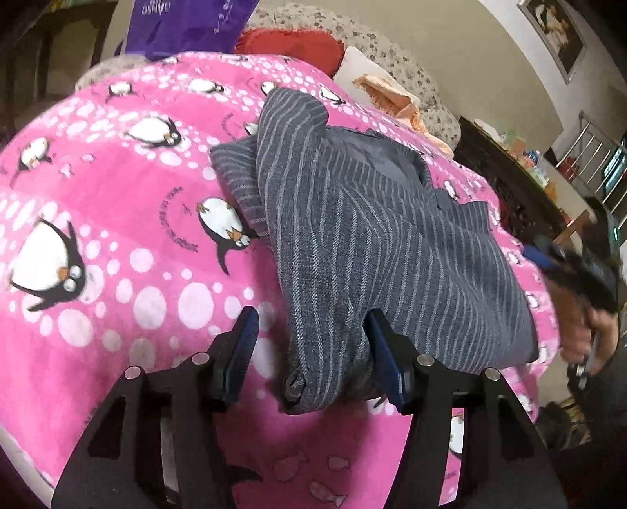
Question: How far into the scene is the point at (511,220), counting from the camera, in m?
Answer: 0.824 m.

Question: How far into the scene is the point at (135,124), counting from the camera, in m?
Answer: 0.145 m.

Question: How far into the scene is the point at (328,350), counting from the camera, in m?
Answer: 0.091 m.

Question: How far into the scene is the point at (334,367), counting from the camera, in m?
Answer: 0.089 m.

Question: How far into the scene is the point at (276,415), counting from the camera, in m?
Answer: 0.096 m.

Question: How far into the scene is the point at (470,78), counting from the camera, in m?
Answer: 0.933 m.

